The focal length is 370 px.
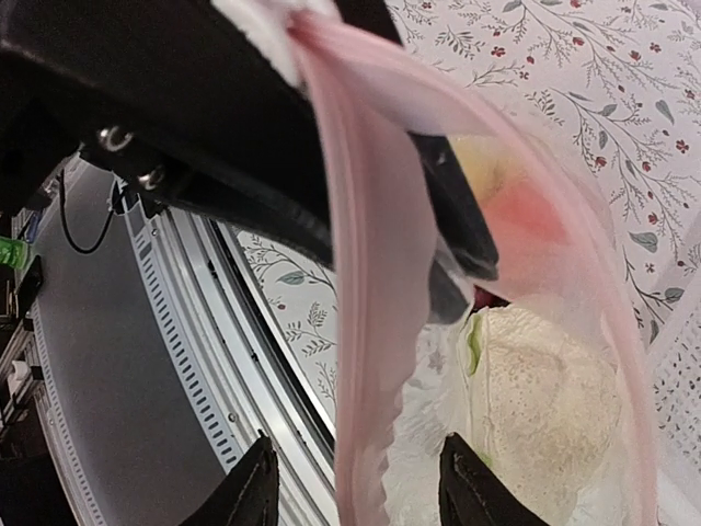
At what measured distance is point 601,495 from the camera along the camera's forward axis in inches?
9.57

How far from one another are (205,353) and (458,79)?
43.0 cm

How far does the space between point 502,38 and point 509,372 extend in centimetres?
37.1

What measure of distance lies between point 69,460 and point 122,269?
15.35 inches

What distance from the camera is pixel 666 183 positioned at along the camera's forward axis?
279 millimetres

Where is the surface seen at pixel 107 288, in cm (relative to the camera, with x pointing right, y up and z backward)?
(-38.2, -4.3, -49.7)

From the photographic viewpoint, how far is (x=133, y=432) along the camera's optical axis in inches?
16.94

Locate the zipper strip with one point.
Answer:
[372, 330]

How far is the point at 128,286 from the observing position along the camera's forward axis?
18.87 inches

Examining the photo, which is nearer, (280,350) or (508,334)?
(508,334)

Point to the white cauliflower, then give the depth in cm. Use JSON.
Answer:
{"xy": [537, 396], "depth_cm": 27.5}

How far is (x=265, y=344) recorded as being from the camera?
387 mm

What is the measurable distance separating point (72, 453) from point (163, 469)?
0.265 meters

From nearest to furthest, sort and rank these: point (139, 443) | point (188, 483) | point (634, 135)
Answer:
point (634, 135), point (188, 483), point (139, 443)

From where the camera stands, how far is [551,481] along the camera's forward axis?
25.9 cm

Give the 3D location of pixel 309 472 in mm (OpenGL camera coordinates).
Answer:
(-44, -218, -342)

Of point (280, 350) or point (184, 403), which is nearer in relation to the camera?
point (280, 350)

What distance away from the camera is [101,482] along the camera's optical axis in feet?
1.442

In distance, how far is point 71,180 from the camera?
0.610 metres
